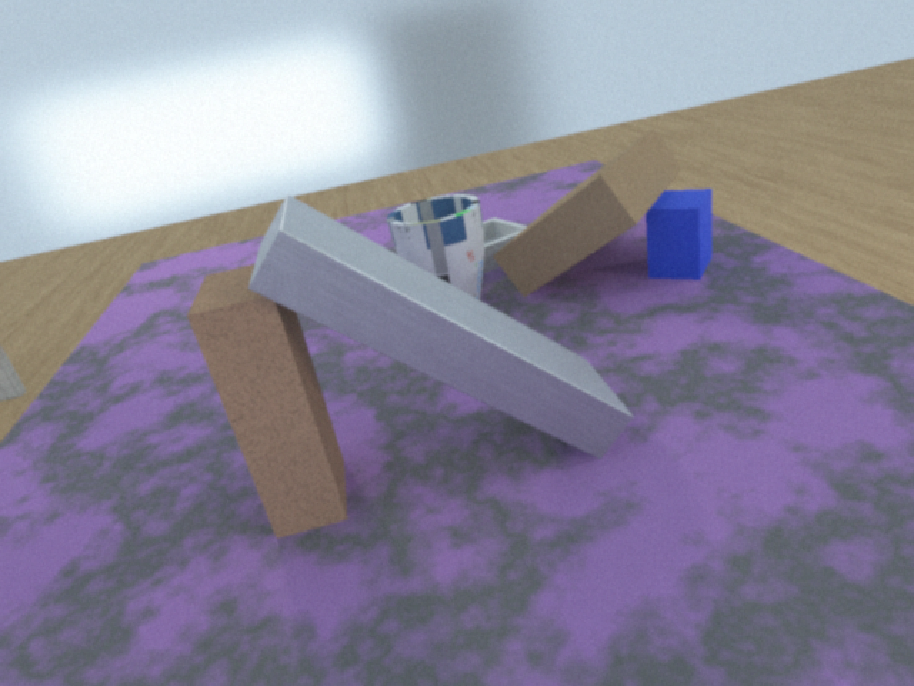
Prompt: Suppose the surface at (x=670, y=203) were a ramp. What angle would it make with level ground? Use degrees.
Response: 2°

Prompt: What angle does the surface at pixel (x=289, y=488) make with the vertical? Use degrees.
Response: 0°

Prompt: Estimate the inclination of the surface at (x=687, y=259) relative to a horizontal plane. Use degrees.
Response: 90°

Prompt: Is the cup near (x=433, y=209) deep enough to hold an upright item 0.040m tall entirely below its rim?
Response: yes

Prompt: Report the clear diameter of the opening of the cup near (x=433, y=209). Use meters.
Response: 0.056m

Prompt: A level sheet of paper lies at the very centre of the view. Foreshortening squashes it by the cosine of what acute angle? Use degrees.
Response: 64°

